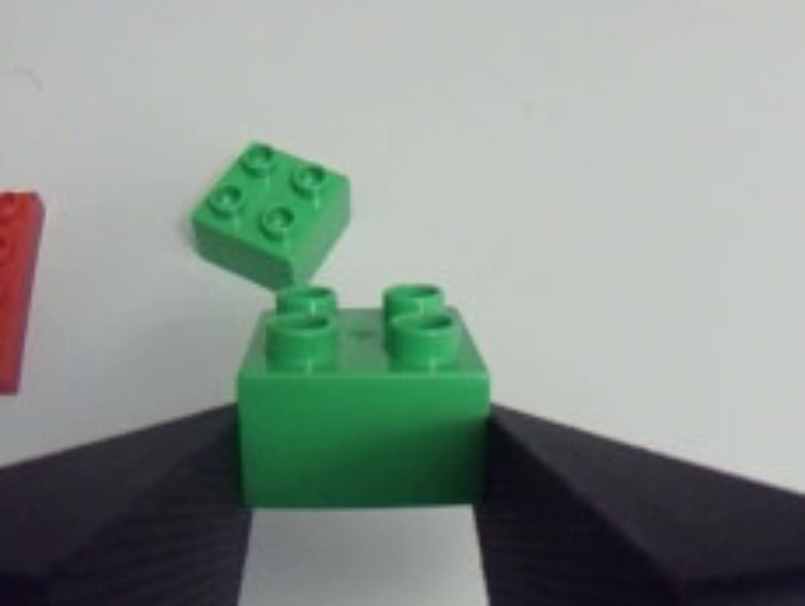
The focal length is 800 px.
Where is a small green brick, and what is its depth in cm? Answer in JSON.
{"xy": [362, 387], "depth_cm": 9.7}
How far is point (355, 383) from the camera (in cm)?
9.7
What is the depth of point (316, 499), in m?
0.100
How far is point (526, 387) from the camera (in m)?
0.196
